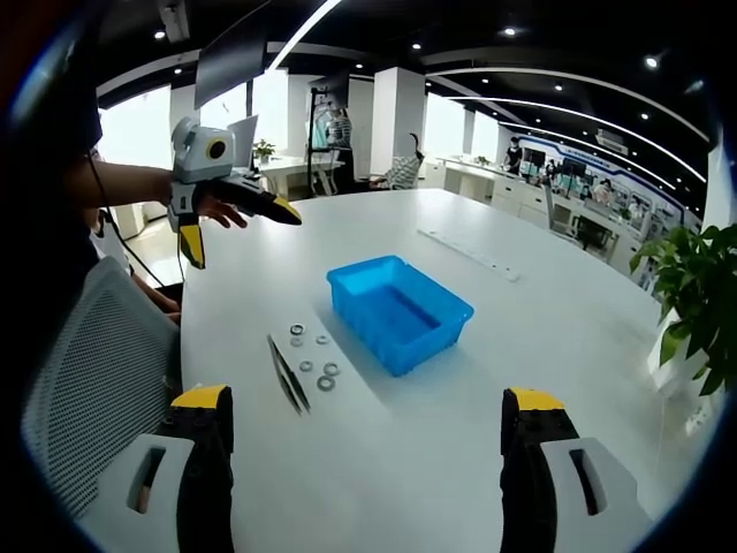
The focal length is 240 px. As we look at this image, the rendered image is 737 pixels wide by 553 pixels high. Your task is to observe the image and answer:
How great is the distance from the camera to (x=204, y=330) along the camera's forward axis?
0.283 meters

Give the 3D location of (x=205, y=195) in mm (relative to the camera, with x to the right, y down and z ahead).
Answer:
(-216, -113, 251)

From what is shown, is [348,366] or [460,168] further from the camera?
[460,168]

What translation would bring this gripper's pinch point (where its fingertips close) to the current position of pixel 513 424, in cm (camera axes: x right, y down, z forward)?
(5.4, -0.3, -5.1)

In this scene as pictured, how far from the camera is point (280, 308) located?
0.342 m

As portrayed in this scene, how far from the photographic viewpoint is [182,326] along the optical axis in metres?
0.281

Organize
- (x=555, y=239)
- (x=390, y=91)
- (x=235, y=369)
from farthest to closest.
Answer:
(x=390, y=91) > (x=555, y=239) > (x=235, y=369)

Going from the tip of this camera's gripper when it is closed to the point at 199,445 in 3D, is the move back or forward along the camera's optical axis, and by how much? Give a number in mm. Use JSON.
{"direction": "back", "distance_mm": 74}

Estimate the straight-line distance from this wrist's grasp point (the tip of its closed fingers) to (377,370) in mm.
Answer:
140

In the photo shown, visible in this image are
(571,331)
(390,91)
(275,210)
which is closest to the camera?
(275,210)

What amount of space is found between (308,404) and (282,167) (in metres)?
2.373

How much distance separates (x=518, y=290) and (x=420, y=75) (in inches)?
194.65

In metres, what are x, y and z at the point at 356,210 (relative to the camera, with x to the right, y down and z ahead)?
(-0.045, -0.233, 0.771)

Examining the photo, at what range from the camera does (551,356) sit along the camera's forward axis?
270mm

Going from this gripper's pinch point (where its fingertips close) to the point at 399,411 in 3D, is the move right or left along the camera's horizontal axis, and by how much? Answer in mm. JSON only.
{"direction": "right", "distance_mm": 24}

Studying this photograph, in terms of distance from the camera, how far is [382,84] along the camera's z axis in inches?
134.24

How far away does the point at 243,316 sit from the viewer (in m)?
0.318

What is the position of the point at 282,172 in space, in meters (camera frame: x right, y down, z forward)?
(-0.848, -1.061, 2.087)

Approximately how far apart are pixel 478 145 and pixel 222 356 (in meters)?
6.345

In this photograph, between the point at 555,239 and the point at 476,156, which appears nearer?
the point at 555,239

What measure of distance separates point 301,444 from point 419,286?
0.257 m

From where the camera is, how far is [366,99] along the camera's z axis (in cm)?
364.7

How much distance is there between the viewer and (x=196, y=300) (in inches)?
13.28

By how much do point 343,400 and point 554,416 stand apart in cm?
20.0

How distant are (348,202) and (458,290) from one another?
600mm

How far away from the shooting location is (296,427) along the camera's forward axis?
192 mm

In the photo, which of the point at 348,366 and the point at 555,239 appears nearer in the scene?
the point at 348,366
